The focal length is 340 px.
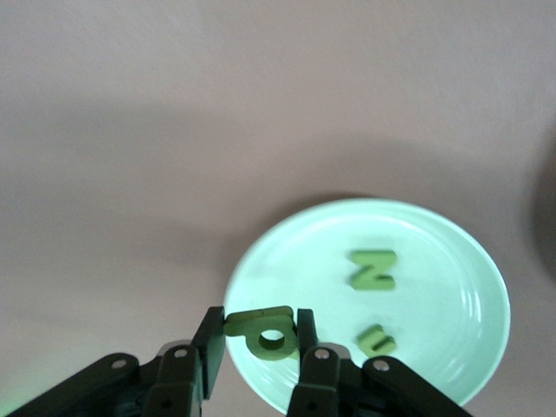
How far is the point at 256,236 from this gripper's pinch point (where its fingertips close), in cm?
10.0

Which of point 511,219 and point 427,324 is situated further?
point 427,324

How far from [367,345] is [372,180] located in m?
0.129

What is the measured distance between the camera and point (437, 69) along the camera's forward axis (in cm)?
20.6

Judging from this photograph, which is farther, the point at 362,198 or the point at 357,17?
the point at 362,198

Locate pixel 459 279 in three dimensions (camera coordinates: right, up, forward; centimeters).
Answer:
(12.8, -4.8, 24.0)

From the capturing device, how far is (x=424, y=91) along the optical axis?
0.211 m

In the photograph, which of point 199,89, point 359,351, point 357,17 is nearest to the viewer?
point 357,17

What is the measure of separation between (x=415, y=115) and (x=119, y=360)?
0.681ft

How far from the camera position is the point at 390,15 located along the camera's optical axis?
7.87 inches

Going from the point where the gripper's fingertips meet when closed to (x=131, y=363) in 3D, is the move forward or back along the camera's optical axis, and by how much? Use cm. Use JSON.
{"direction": "back", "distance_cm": 5.4}

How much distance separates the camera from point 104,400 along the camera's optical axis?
0.099 meters

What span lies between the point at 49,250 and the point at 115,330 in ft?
0.289

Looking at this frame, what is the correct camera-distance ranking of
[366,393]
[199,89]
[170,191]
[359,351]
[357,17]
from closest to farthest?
[366,393], [357,17], [199,89], [170,191], [359,351]

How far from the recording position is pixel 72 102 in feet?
0.774

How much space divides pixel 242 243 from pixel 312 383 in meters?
0.168

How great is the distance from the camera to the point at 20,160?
254mm

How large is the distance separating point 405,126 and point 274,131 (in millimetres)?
86

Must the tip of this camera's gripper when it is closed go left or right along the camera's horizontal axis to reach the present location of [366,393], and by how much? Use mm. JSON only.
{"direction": "right", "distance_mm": 37}

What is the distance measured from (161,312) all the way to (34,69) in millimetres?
204

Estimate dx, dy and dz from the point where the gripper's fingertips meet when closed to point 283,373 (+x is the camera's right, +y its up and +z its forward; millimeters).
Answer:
(13, -72, 116)

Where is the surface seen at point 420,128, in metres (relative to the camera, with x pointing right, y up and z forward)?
(0.091, 0.055, 0.218)

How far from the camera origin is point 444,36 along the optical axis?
7.89 inches

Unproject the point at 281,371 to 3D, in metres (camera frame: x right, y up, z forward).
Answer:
(0.001, -0.133, 0.280)

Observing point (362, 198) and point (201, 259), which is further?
point (201, 259)

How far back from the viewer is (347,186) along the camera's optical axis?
0.771ft

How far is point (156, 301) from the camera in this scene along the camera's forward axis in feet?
0.923
